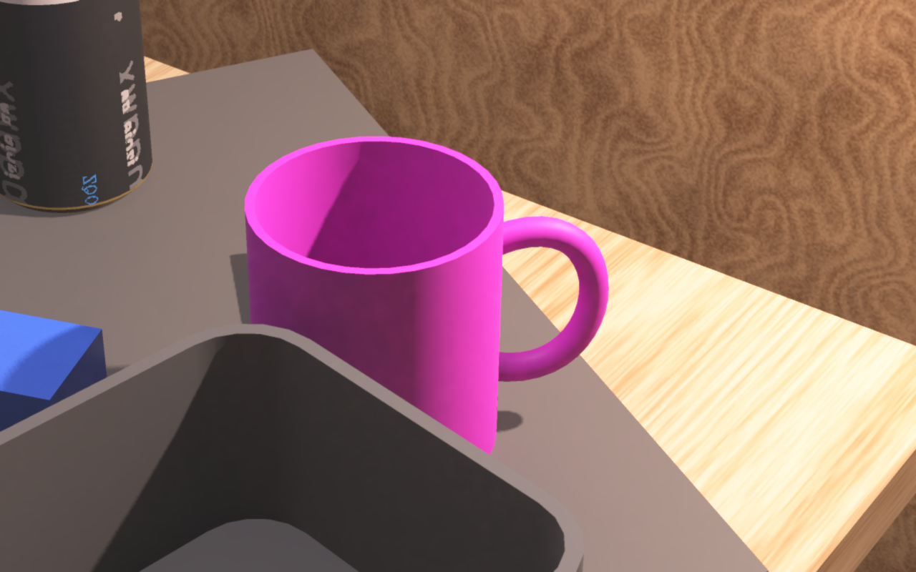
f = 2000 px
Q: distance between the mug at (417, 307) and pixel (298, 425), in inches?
2 in
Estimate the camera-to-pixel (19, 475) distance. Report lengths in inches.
22 in
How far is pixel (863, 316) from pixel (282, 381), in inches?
20 in
